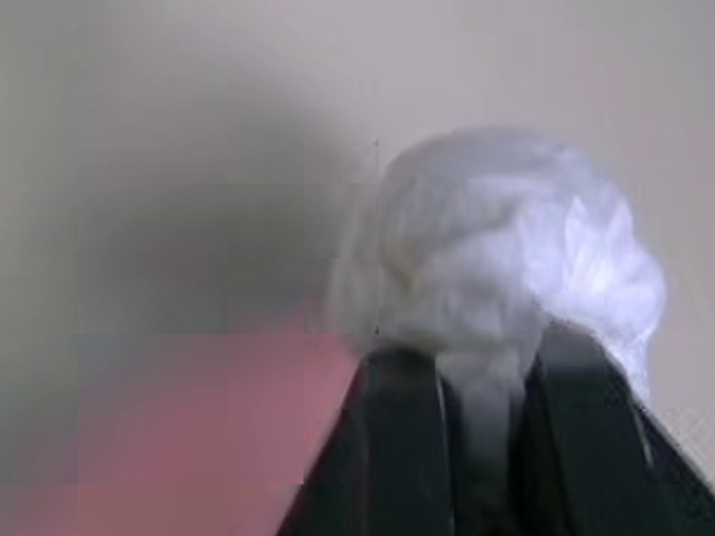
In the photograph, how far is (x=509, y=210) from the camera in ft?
0.286

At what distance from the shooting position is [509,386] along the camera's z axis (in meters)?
0.076

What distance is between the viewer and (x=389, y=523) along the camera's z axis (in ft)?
0.206

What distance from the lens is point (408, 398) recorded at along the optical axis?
0.239 ft

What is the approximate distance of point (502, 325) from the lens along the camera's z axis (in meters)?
0.079

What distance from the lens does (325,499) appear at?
66 millimetres

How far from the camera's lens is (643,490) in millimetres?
65

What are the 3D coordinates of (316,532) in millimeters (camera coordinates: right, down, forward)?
(-3, 18, 64)

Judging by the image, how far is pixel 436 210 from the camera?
3.55 inches

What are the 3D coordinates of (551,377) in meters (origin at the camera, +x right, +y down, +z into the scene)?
(0.016, 0.009, 0.075)

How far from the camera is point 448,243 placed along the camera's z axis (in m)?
0.086

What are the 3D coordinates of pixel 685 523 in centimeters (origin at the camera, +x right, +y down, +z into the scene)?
(2.3, 1.8, 6.3)
